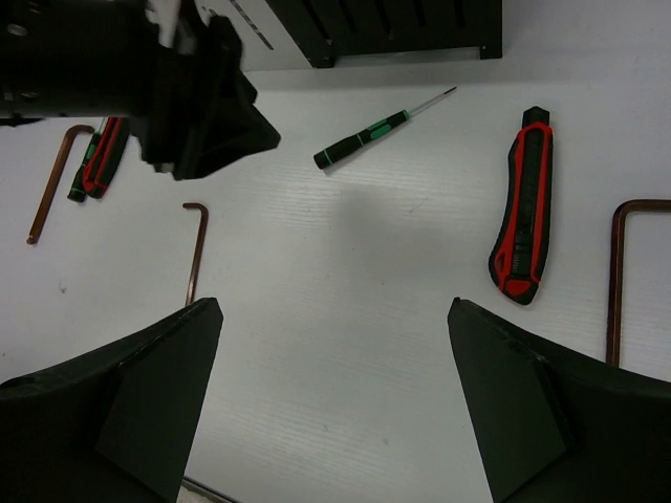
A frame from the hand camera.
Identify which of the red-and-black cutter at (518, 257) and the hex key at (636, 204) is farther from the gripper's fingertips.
The hex key.
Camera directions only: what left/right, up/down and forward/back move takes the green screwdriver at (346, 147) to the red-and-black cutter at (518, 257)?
Right: 126 millimetres, down: 103 millimetres, back: 85 millimetres.
